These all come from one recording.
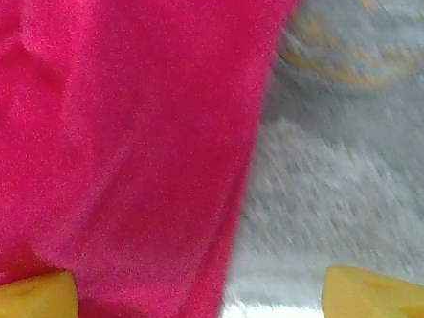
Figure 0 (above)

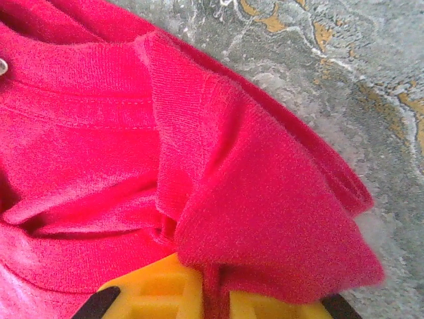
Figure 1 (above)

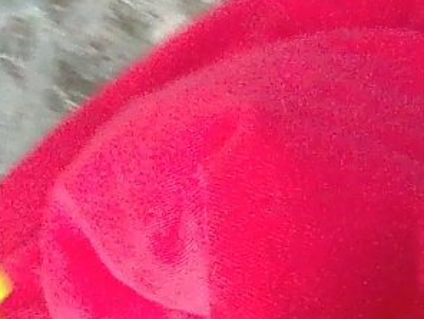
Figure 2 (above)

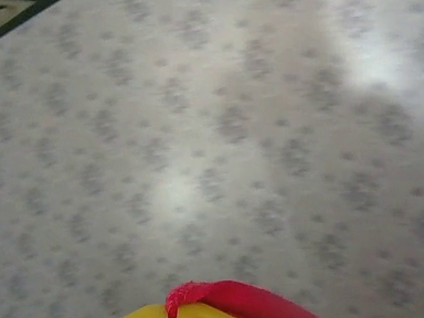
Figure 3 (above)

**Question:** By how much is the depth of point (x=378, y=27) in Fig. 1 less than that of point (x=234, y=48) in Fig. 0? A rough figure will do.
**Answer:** 28 mm.

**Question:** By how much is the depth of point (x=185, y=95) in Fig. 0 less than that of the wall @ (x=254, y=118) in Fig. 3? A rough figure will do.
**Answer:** 448 mm.

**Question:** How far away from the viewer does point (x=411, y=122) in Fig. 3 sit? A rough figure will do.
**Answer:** Around 504 mm.

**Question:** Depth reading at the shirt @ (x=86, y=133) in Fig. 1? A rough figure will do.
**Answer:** Around 94 mm.

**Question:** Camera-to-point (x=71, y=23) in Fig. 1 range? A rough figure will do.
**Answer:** Around 95 mm.

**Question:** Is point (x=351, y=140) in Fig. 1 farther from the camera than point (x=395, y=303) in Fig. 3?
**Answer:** No.

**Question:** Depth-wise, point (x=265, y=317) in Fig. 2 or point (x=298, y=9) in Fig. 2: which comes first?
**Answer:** Point (x=265, y=317) in Fig. 2.

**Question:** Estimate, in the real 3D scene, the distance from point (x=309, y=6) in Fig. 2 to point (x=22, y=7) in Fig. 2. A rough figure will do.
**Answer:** Around 272 mm.

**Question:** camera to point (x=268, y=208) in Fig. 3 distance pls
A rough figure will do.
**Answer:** Around 570 mm.

